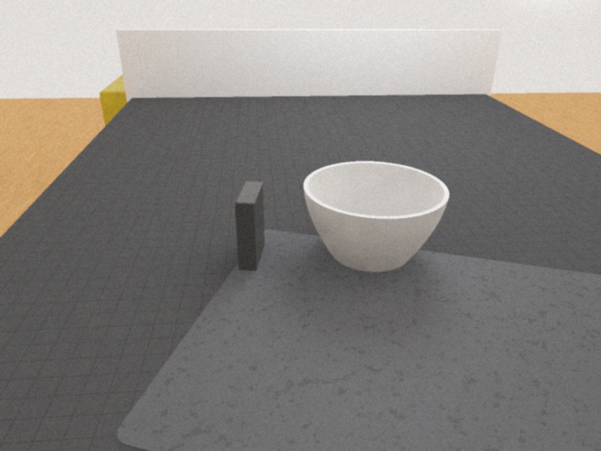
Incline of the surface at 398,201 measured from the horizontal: 67 degrees
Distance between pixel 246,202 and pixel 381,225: 12.2 centimetres
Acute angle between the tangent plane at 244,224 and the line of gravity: 0 degrees
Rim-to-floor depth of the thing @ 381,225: 6.6 centimetres
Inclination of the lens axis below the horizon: 28 degrees
